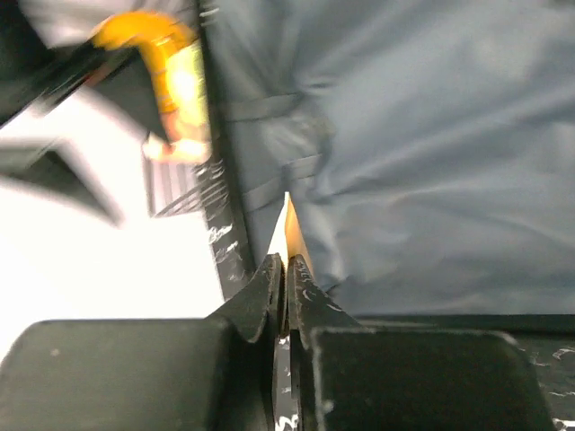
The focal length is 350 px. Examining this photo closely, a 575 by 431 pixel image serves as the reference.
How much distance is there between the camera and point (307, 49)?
1.373 ft

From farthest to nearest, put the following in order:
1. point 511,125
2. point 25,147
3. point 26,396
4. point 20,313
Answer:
point 20,313
point 511,125
point 25,147
point 26,396

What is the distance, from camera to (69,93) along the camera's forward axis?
0.212 metres

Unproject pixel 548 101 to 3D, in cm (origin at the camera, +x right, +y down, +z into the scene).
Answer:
(18.4, -8.3, 24.5)

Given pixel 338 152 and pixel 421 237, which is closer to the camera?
pixel 421 237

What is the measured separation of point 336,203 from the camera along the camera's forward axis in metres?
0.410

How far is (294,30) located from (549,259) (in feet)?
1.231

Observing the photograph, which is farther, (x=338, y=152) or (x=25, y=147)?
(x=338, y=152)

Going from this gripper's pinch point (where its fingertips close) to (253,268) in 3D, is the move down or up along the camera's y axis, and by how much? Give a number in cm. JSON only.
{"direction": "down", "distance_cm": 3.6}

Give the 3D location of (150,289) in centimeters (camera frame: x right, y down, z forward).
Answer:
(-24.1, 12.4, 60.9)

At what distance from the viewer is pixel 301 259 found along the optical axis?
13.4cm

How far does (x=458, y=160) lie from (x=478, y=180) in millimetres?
24

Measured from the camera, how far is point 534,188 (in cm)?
26.9

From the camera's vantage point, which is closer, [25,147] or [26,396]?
[26,396]

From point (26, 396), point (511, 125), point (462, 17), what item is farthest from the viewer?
point (462, 17)

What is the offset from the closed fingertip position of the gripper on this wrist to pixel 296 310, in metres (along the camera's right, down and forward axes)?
(0.004, 0.004, -0.061)

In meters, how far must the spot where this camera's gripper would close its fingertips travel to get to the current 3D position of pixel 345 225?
0.265

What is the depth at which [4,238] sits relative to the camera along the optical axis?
19.60 inches

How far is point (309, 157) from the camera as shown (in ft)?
1.357

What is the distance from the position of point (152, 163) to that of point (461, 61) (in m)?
0.549

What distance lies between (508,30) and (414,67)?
0.079 metres

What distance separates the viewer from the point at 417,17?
31.6 cm

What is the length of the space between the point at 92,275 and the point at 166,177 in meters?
0.224

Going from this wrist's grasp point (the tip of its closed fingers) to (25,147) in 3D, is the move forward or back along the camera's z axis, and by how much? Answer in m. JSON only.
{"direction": "forward", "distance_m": 0.045}

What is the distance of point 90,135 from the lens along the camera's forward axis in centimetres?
61.4

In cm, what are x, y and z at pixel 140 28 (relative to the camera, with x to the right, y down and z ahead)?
(-25.4, -32.7, 59.4)
